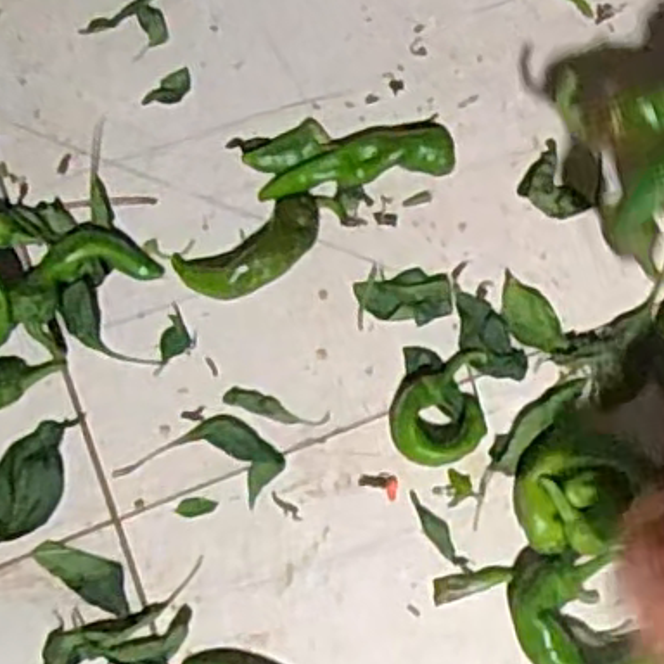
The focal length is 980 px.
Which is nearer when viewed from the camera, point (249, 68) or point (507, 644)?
point (507, 644)

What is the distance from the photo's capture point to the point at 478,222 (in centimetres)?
44.8

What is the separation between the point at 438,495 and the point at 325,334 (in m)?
0.09

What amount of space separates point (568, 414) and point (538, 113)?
14.2 centimetres

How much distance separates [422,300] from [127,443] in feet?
0.47

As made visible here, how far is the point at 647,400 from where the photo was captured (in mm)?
430

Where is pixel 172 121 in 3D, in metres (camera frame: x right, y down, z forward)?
(-0.075, -0.099, 0.458)

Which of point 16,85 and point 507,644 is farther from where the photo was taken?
point 16,85

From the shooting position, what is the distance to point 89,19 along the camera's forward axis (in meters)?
0.47

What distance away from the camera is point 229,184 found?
45.1 cm

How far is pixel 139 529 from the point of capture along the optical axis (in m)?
0.42

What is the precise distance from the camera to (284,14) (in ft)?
1.54

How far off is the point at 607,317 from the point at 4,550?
0.915ft

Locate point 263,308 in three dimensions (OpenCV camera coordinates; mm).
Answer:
(-31, -11, 441)

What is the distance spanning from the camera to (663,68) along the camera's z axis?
459 mm

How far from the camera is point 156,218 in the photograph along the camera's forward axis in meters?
0.45

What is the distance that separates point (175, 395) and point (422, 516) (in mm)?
119

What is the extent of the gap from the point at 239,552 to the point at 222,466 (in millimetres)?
37

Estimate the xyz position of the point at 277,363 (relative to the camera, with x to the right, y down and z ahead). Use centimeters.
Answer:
(-2.4, 1.4, 43.6)

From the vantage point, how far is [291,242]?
427mm
